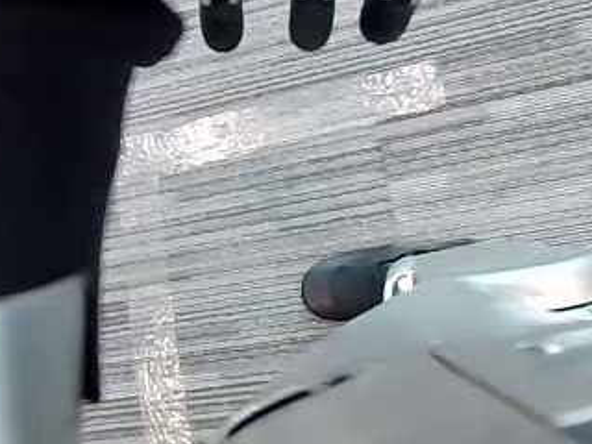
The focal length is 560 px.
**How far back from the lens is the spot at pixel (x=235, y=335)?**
60.0 cm

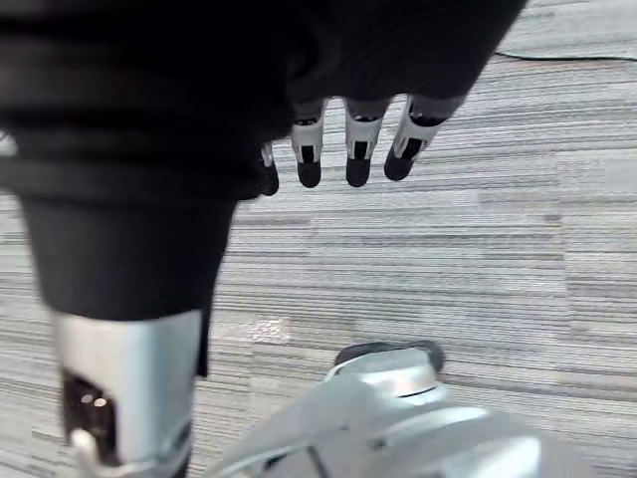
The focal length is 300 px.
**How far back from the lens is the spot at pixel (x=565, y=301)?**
48.9 cm

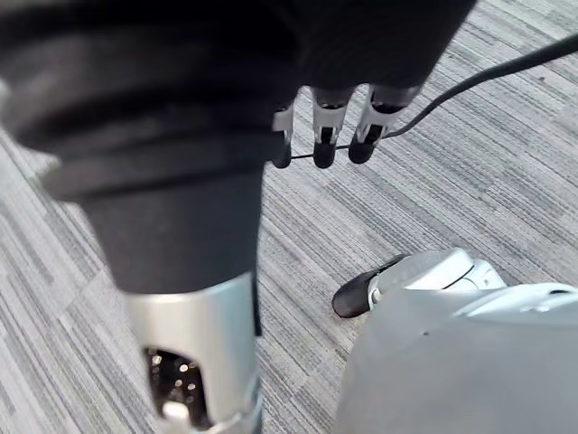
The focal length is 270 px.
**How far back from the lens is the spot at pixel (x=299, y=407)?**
56.1 cm

